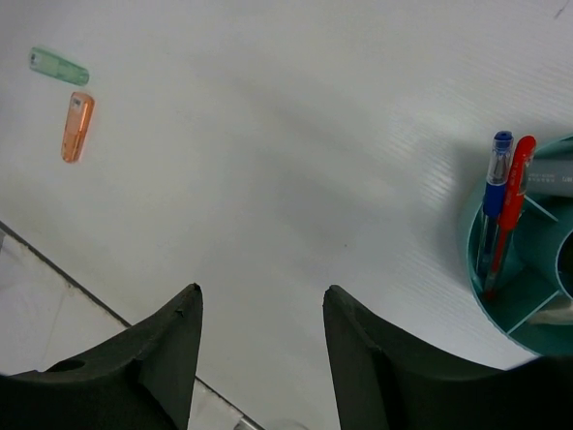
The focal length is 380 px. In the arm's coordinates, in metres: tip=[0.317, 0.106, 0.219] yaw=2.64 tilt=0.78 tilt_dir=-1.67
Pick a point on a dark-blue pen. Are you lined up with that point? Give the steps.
Dark-blue pen: at (502, 139)
Where the gripper would land if it went straight down: (353, 224)
Error right in the image ≈ 0.097 m
Error up in the image ≈ 0.063 m
Image right, in the arm's axes = (cos(yaw), sin(yaw)) = (cos(2.64), sin(2.64)) = (-0.877, 0.481)
Image up, in the arm's axes = (-sin(yaw), cos(yaw)) = (-0.481, -0.877)
Move = error right × image right + error up × image up = 0.097 × (-0.877, 0.481) + 0.063 × (-0.481, -0.877) = (-0.115, -0.009) m
Goal = tip + move = (0.317, 0.106) + (-0.115, -0.009) = (0.202, 0.097) m
Distance to move = √((-0.115)² + (-0.009)²) = 0.115 m
Lined up (within 0.02 m)? 0.115 ≥ 0.02, so no
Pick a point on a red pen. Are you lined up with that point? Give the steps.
Red pen: at (525, 150)
Where the gripper would land if it went straight down: (353, 224)
Error right in the image ≈ 0.110 m
Error up in the image ≈ 0.058 m
Image right, in the arm's axes = (cos(yaw), sin(yaw)) = (cos(2.64), sin(2.64)) = (-0.877, 0.481)
Image up, in the arm's axes = (-sin(yaw), cos(yaw)) = (-0.481, -0.877)
Move = error right × image right + error up × image up = 0.110 × (-0.877, 0.481) + 0.058 × (-0.481, -0.877) = (-0.124, 0.002) m
Goal = tip + move = (0.317, 0.106) + (-0.124, 0.002) = (0.193, 0.108) m
Distance to move = √((-0.124)² + 0.002²) = 0.124 m
Lined up (within 0.02 m)? 0.124 ≥ 0.02, so no
